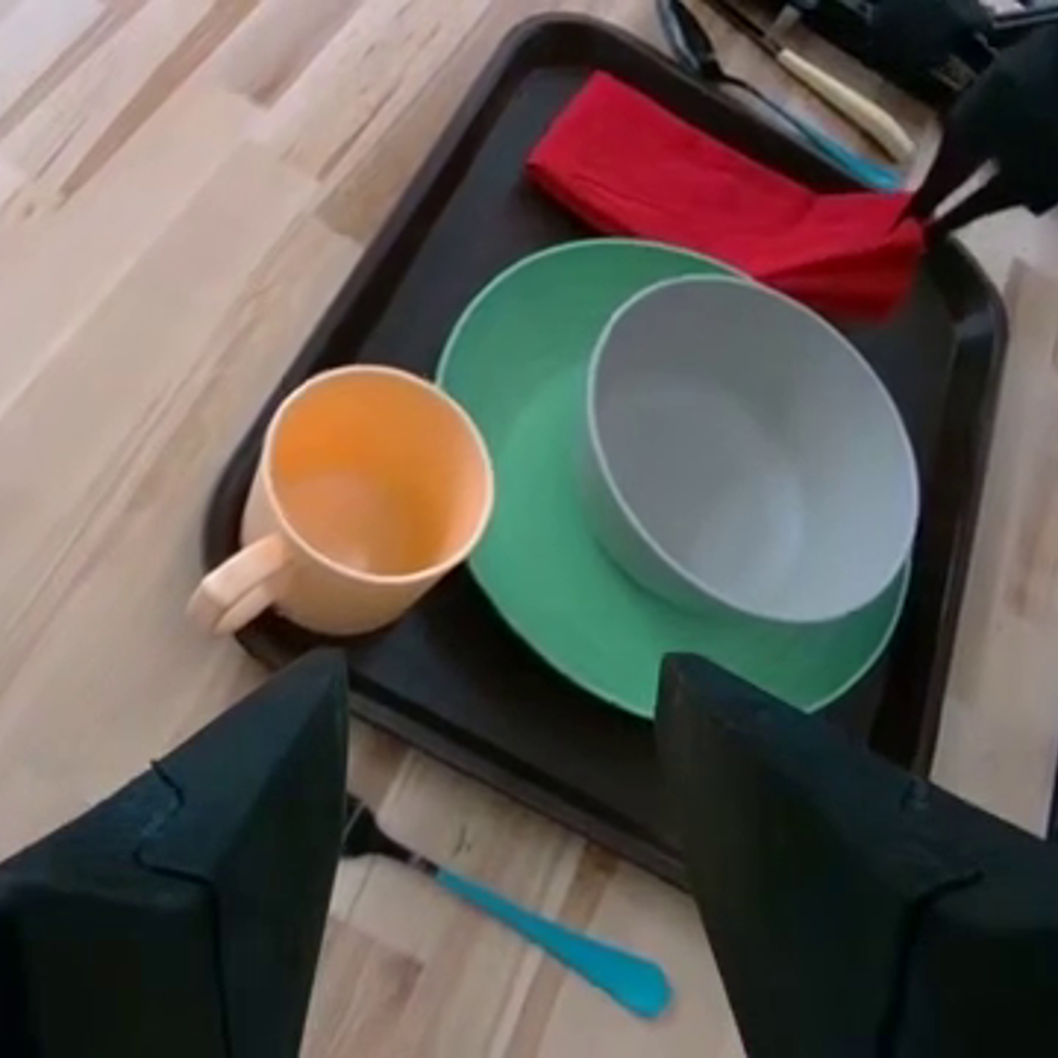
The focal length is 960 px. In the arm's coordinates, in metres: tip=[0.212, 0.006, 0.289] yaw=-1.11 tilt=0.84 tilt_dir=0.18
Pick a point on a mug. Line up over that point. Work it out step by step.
Mug: at (360, 504)
Going straight down, the gripper lands at: (230, 909)
Gap right in the image ≈ 0.039 m
Gap up in the image ≈ 0.168 m
Image right, in the arm's axes = (cos(yaw), sin(yaw)) = (cos(-1.11), sin(-1.11)) = (0.445, -0.896)
Image up, in the arm's axes = (-sin(yaw), cos(yaw)) = (0.896, 0.445)
Move = gap right × image right + gap up × image up = 0.039 × (0.445, -0.896) + 0.168 × (0.896, 0.445) = (0.168, 0.040) m
New position = tip + move = (0.212, 0.006) + (0.168, 0.040) = (0.380, 0.046) m
Distance to move = √(0.168² + 0.040²) = 0.173 m
Lined up before the move (within 0.02 m)? 0.173 ≥ 0.02, so no
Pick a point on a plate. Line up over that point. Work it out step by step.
Plate: at (545, 574)
Going straight down, the gripper lands at: (230, 909)
Gap right in the image ≈ 0.131 m
Gap up in the image ≈ 0.149 m
Image right, in the arm's axes = (cos(yaw), sin(yaw)) = (cos(-1.11), sin(-1.11)) = (0.445, -0.896)
Image up, in the arm's axes = (-sin(yaw), cos(yaw)) = (0.896, 0.445)
Move = gap right × image right + gap up × image up = 0.131 × (0.445, -0.896) + 0.149 × (0.896, 0.445) = (0.192, -0.051) m
New position = tip + move = (0.212, 0.006) + (0.192, -0.051) = (0.404, -0.045) m
Distance to move = √(0.192² + (-0.051)²) = 0.199 m
Lined up before the move (within 0.02 m)? 0.199 ≥ 0.02, so no
